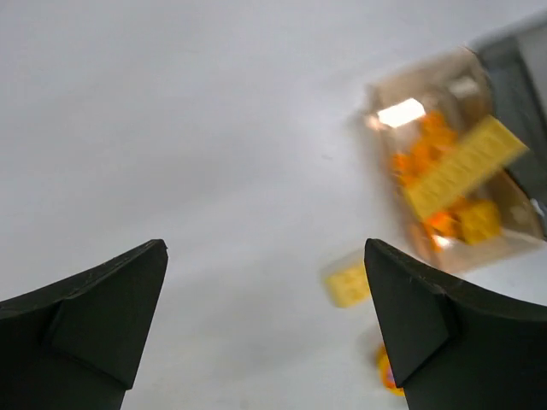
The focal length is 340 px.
Counting pixel columns from the left edge, does the amber box @ [453, 179] come before the middle column?
no
If the gripper must move away from the yellow lego @ [349, 283], should it shift right or left in this view?
left
